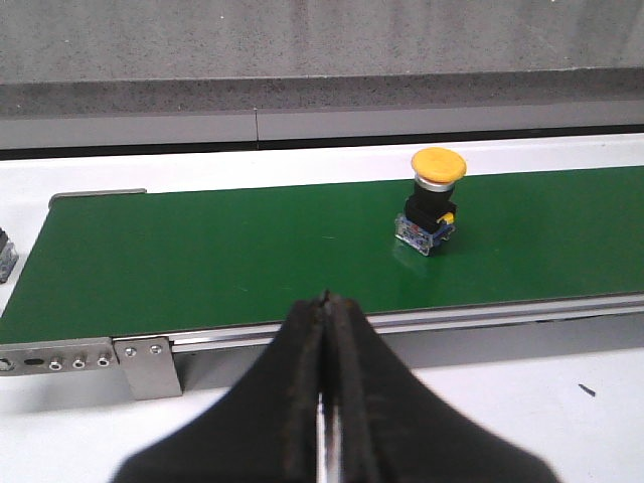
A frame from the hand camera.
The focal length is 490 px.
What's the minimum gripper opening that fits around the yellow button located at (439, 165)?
roughly 37 mm
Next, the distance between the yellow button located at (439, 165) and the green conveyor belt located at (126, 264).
roughly 236 mm
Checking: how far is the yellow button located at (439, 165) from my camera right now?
roughly 341 mm
